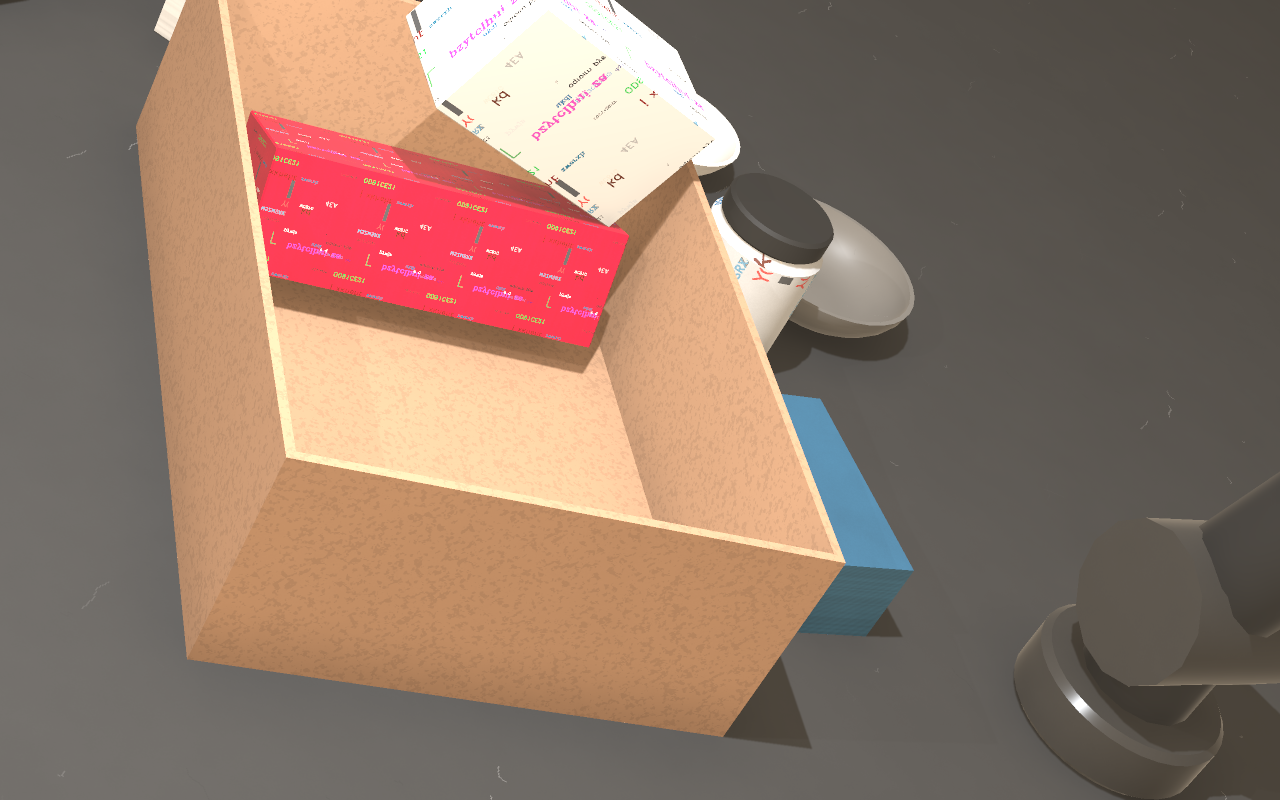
Tell me how far it is between the box at pixel (429, 232) and the spot at (237, 235). [centimetres] 16.3 centimetres.
Tell me how far it is between the spot at (755, 629) and the spot at (37, 24). [centimetres] 54.4 centimetres.
Tell me how far it is between the spot at (165, 687) and the spot at (179, 349). [centimetres] 18.7 centimetres.
Tell me how far it is between the spot at (962, 752) and the spot at (793, 690). [centimetres] 9.5 centimetres.
Find the depth of the spot at (179, 349). [centimetres] 106.7 centimetres.
How far back from the spot at (237, 235) is the spot at (37, 24) along the optical axis? [centimetres] 24.5 centimetres.
In this picture, how far from the camera is the spot at (165, 687)? [centimetres] 94.5 centimetres.
Can you tell how far the spot at (793, 690) is from the camera? [centimetres] 112.5 centimetres.
